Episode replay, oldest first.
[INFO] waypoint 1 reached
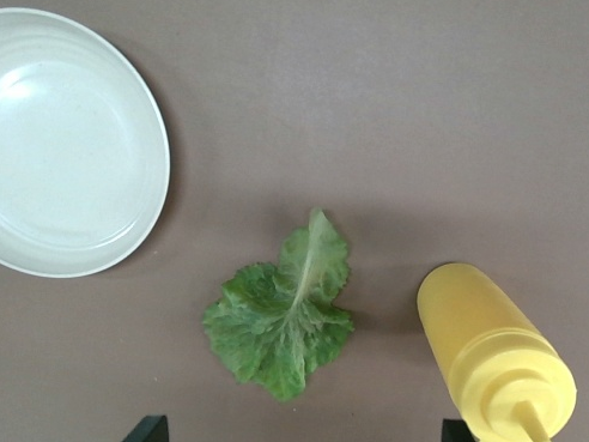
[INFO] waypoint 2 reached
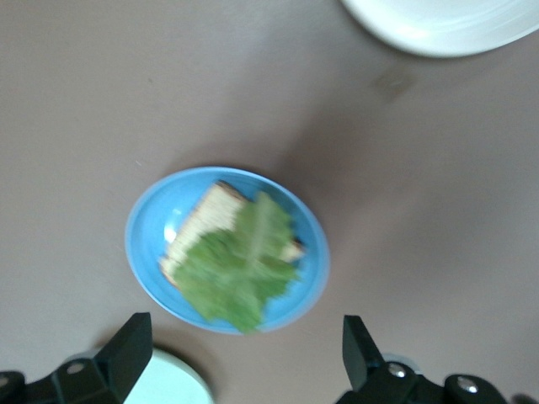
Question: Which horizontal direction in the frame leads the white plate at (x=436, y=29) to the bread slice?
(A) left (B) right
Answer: A

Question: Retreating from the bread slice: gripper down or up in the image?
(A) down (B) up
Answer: A

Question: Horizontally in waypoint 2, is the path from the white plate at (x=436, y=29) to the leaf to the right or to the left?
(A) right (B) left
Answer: B

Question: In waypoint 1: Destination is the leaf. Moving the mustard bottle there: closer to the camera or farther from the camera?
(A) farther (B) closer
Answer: A

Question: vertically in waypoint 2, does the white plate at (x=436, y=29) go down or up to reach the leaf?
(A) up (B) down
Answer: B

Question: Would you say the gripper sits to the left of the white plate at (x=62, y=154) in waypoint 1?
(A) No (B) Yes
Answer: A

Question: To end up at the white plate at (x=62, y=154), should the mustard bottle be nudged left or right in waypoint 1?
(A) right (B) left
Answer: B

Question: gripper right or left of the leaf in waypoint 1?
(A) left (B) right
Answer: B

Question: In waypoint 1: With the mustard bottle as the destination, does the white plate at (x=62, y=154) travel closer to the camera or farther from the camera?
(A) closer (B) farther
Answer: A

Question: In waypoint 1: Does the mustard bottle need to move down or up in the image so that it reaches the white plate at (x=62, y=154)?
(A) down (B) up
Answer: B

